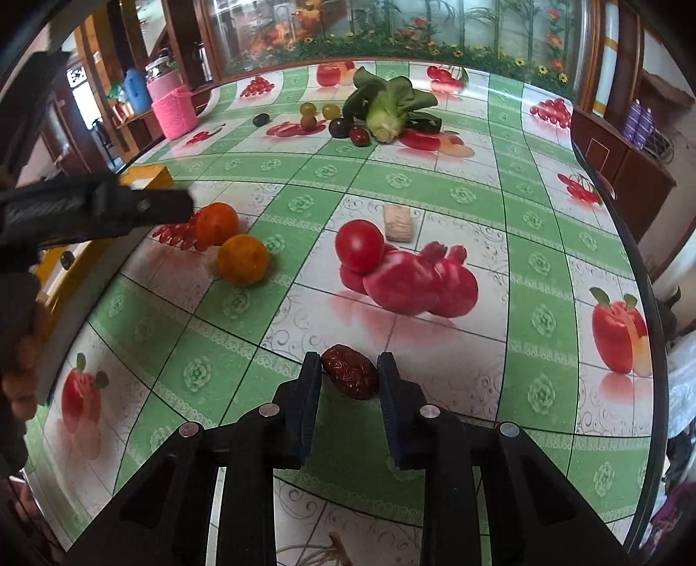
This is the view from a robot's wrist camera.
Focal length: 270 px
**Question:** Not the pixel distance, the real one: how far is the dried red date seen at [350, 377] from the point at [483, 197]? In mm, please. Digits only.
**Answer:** 187

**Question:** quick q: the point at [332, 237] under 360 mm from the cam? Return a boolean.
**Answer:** True

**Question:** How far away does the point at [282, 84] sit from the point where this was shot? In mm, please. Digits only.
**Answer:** 405

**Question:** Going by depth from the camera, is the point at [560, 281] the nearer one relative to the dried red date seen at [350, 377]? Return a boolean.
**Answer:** False

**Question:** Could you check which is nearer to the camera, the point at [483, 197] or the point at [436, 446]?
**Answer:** point at [436, 446]

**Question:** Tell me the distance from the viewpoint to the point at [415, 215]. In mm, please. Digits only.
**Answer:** 189

